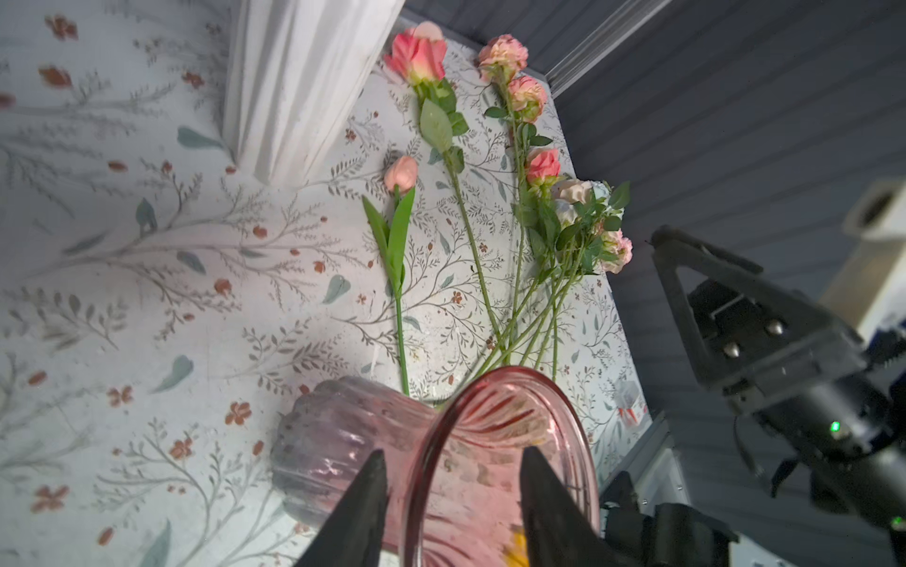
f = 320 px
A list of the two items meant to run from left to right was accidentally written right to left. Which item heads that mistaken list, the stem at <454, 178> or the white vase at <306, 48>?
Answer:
The stem.
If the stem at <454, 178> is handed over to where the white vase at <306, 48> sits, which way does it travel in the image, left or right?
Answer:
Left.
